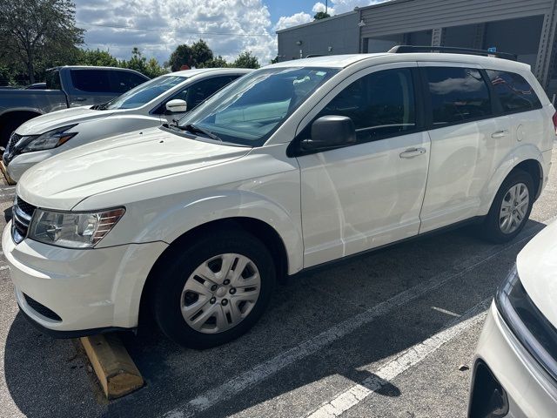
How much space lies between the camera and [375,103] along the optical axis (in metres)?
3.21

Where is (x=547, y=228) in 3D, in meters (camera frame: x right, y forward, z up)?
(1.27, 2.04, -0.09)

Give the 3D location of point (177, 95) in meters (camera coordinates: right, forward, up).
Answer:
(-1.41, 6.04, 1.59)

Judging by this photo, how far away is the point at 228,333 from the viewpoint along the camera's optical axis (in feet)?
9.07

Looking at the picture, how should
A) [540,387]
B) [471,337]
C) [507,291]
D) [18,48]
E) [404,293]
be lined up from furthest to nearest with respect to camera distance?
[18,48] → [404,293] → [471,337] → [507,291] → [540,387]

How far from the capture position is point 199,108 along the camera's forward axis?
3.72m

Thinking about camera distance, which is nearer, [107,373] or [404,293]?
[107,373]

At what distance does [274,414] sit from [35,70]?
30170 mm

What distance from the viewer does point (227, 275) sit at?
8.67 feet

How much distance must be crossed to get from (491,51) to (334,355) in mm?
3502

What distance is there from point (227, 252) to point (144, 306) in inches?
25.5

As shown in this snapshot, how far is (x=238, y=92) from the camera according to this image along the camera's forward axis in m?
3.56

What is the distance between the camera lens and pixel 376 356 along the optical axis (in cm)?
266

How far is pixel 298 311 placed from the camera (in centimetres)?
321

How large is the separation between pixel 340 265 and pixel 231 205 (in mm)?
1078

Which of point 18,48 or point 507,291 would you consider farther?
point 18,48

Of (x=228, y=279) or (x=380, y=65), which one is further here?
(x=380, y=65)

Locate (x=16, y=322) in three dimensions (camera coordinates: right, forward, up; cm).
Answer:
(-187, 308, -81)

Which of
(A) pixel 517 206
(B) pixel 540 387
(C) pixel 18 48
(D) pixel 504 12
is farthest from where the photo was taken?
(C) pixel 18 48

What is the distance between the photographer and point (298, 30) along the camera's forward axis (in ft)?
110

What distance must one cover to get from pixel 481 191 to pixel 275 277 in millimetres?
2218

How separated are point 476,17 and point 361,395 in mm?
18767

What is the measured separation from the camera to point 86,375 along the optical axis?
253 cm
